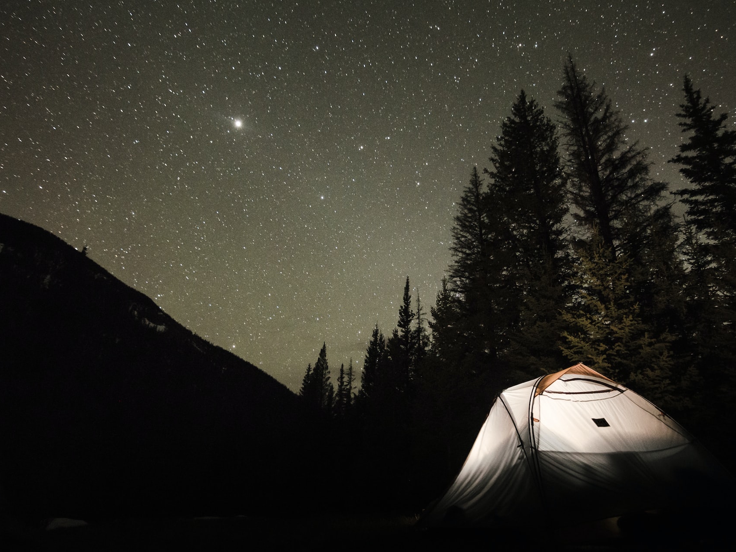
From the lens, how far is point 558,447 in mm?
5409

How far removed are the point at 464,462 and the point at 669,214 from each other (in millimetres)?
13761

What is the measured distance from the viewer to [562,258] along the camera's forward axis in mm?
13698

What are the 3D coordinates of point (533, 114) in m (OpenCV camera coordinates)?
(7.81, -7.57, 15.60)

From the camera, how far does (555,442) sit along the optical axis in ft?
17.9

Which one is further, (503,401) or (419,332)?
(419,332)

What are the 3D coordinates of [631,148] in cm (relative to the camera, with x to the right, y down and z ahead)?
(1050, -506, 1313)

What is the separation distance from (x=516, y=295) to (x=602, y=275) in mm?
3795

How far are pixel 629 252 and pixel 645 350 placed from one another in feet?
12.0

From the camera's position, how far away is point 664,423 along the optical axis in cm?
592

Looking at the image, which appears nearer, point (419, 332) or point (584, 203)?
point (584, 203)

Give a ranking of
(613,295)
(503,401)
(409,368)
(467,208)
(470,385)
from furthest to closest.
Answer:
1. (409,368)
2. (467,208)
3. (470,385)
4. (613,295)
5. (503,401)

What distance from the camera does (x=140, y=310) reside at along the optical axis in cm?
4901

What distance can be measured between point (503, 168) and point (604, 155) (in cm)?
391

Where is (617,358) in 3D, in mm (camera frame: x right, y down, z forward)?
(7522, 2463, 9934)

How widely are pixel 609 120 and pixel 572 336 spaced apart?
9.76 metres

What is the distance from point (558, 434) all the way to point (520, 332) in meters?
8.85

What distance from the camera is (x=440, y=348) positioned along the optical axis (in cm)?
1930

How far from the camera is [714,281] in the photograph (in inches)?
448

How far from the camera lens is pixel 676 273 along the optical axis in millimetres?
13638

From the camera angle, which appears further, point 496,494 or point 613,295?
point 613,295

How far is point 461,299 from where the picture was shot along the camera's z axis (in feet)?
61.0

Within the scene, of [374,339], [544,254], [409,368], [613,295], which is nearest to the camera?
[613,295]
